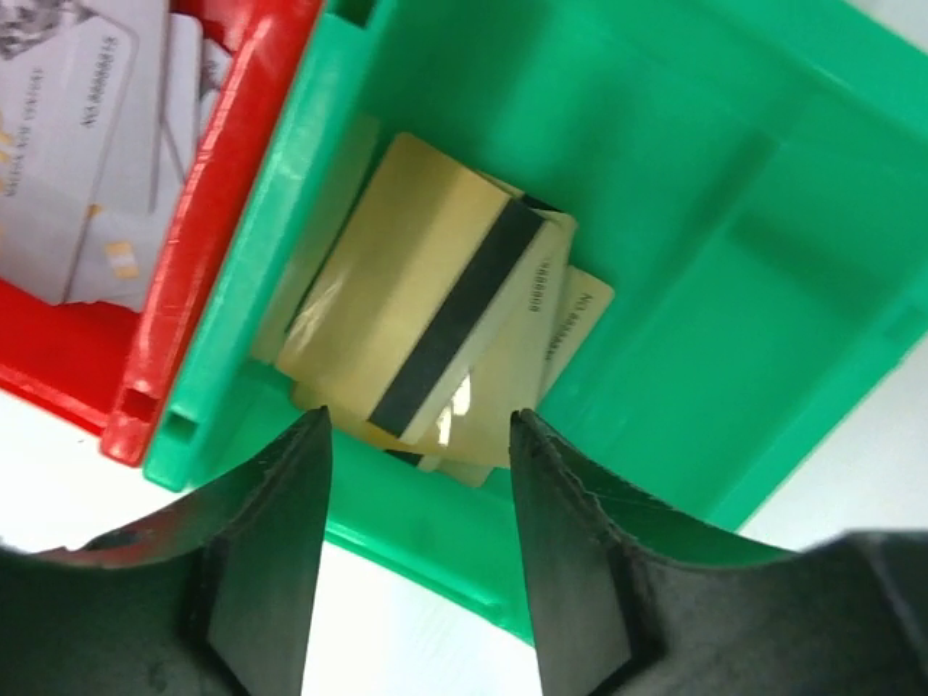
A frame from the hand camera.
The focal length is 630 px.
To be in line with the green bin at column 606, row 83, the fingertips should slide 5.0 cm right.
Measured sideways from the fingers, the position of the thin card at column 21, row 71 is 10.8 cm left.
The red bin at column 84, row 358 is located 10.7 cm from the end effector's fingertips.
